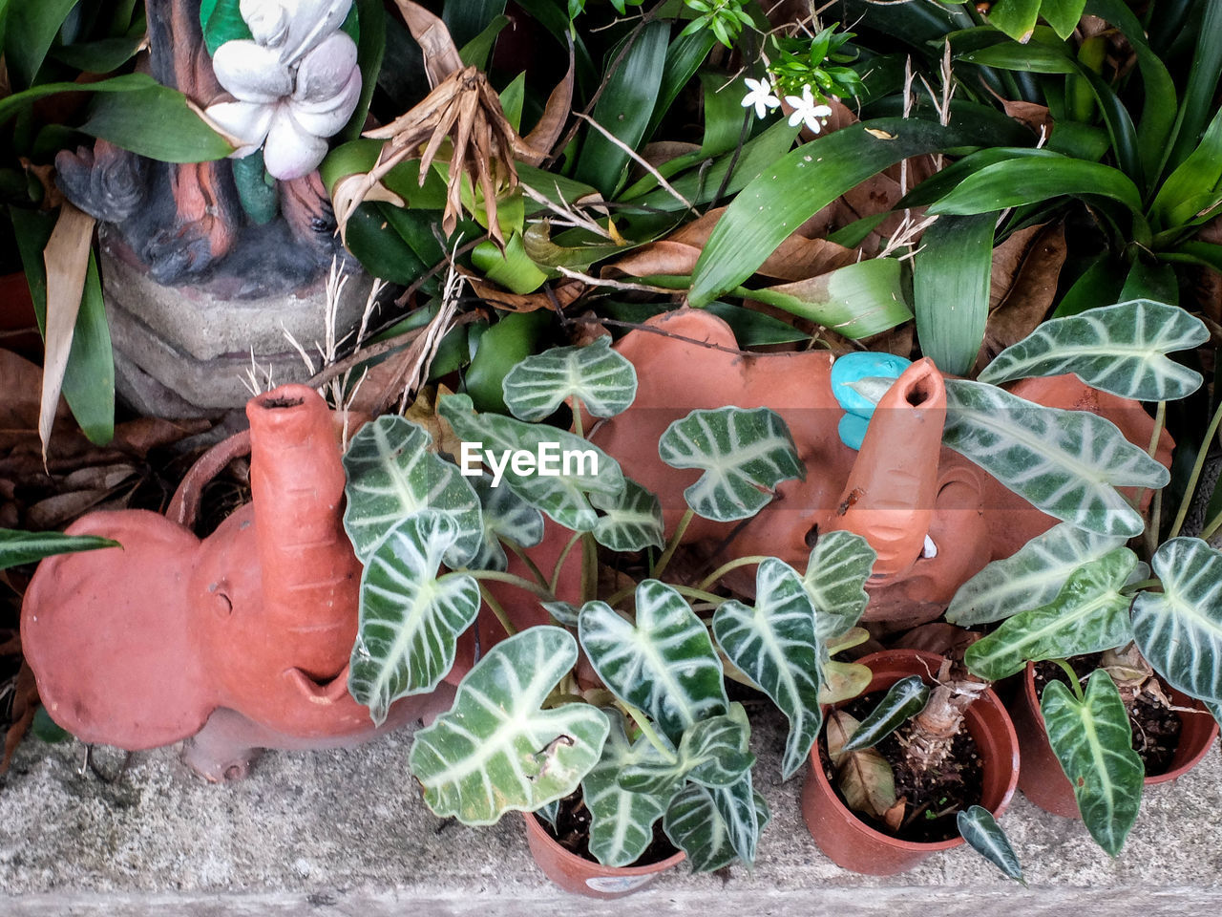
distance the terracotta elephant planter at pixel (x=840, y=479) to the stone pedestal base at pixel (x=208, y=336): 38 centimetres.
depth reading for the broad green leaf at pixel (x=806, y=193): 74 centimetres.
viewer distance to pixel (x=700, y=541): 75 centimetres.
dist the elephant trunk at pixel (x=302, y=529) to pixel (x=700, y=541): 24 centimetres.
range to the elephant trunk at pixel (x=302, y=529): 62 centimetres.
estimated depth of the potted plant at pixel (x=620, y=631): 62 centimetres.
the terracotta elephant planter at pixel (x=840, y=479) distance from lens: 71 centimetres.
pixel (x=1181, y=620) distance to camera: 62 centimetres.
